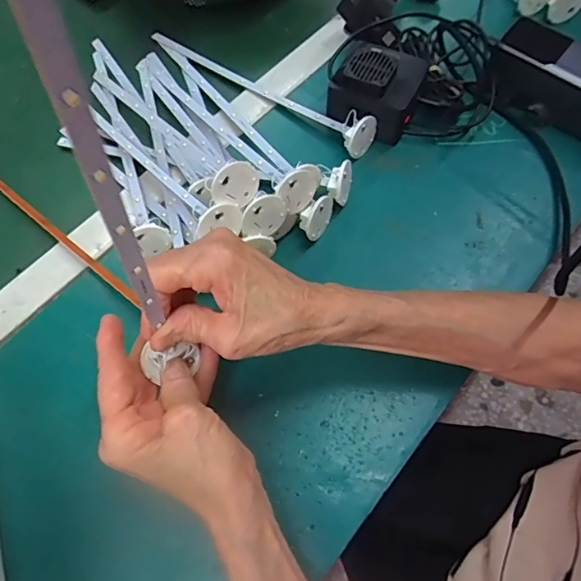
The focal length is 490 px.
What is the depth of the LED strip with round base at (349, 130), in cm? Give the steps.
Edges: (157, 33), (370, 147)
True size ≈ 24.3 cm
Apparent size = √((370 − 157)² + (147 − 33)²) = 242 px
Distance = focal length × true size / apparent size = 490 × 24.3 / 242 = 49.2 cm
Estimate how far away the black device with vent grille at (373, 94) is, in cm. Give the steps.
Edges: (406, 53), (377, 140)
True size ≈ 8.6 cm
Apparent size = √((406 − 377)² + (140 − 53)²) = 92 px
Distance = focal length × true size / apparent size = 490 × 8.6 / 92 = 45.8 cm
